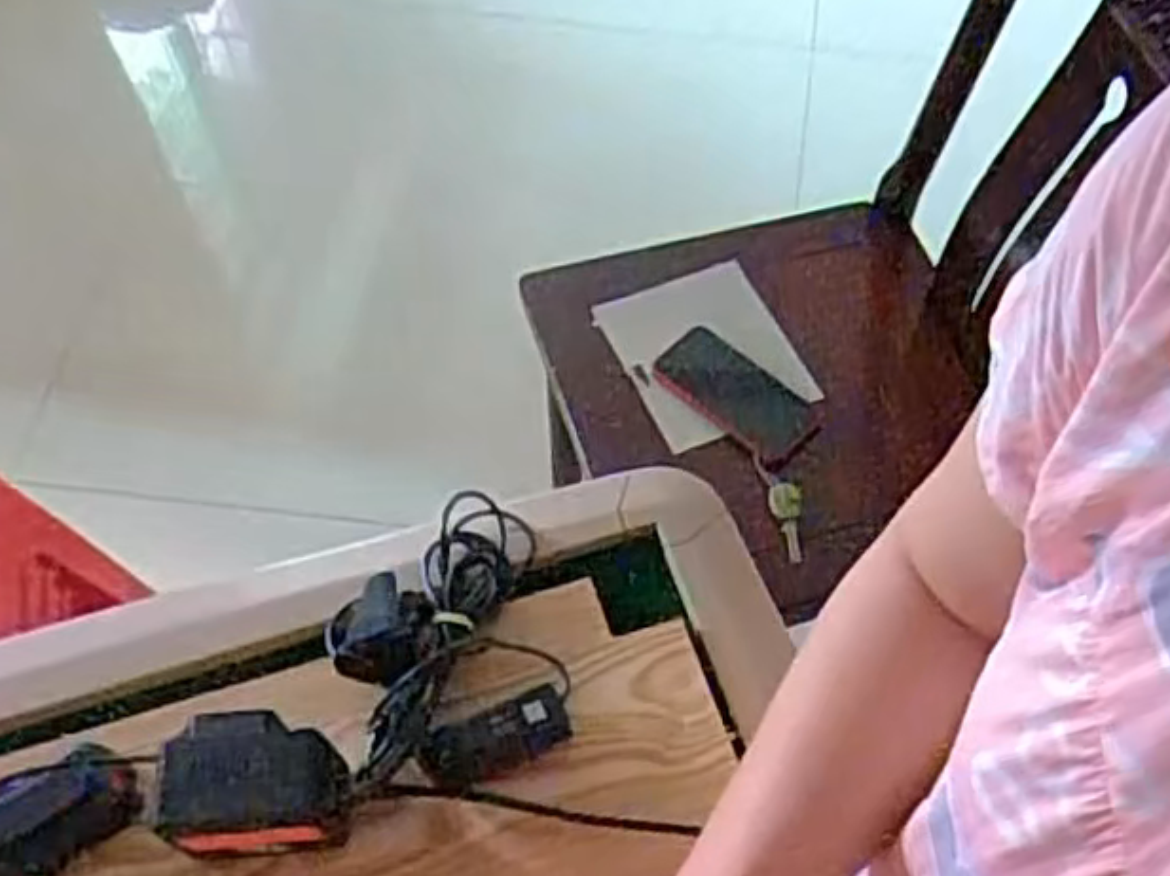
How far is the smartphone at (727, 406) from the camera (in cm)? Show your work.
Opposite edges: (673, 342), (803, 448)
Actual size across the line of sight ≈ 15.9 cm
Apparent size = √((803 − 673)² + (448 − 342)²) = 168 px
Focal length ≈ 1220 px
Distance from the camera = focal length × actual size ÷ apparent size = 1220 × 15.9 ÷ 168 = 115.5 cm
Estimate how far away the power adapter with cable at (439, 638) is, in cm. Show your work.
Opposite edges: (448, 498), (498, 776)
Actual size across the line of sight ≈ 15.4 cm
Apparent size = √((498 − 448)² + (776 − 498)²) = 282 px
Distance from the camera = focal length × actual size ÷ apparent size = 1220 × 15.4 ÷ 282 = 66.6 cm
